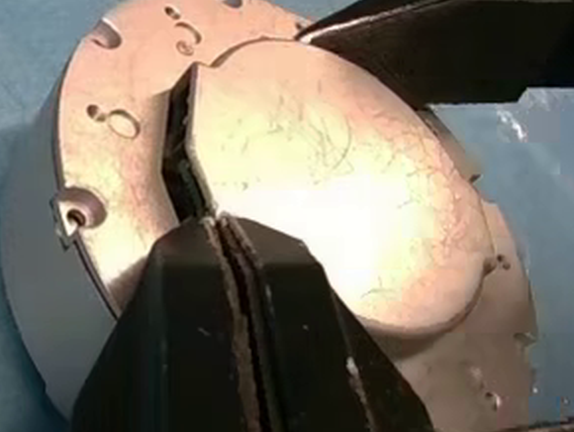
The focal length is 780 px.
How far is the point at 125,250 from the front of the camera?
10.1cm

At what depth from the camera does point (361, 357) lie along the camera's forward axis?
75 mm

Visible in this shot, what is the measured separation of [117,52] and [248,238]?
0.148ft

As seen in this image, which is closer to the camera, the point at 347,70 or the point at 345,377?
the point at 345,377

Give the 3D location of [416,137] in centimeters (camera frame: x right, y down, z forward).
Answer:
(2.1, -1.3, 13.7)

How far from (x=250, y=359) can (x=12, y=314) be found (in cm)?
5.5

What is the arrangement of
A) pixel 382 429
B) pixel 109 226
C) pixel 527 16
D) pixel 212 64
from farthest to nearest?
pixel 527 16
pixel 212 64
pixel 109 226
pixel 382 429

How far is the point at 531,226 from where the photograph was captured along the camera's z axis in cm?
23.8

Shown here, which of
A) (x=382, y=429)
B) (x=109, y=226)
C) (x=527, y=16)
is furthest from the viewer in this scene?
(x=527, y=16)

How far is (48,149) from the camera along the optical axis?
0.10 metres

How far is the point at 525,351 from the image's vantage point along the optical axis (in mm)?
136

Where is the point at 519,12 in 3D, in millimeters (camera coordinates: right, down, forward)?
(40, -36, 144)

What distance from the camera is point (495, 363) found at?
130 millimetres

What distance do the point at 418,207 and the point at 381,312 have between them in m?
0.02

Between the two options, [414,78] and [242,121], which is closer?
[242,121]

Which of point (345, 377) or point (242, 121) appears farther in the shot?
point (242, 121)

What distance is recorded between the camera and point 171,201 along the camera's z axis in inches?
4.38

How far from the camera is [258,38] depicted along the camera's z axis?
13.4 centimetres

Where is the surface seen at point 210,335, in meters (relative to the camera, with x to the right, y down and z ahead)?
(-0.007, 0.011, 0.072)

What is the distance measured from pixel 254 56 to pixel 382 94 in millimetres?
25

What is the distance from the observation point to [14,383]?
118mm

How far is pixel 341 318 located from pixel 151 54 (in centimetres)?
6.4

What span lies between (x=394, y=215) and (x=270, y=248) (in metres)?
0.04
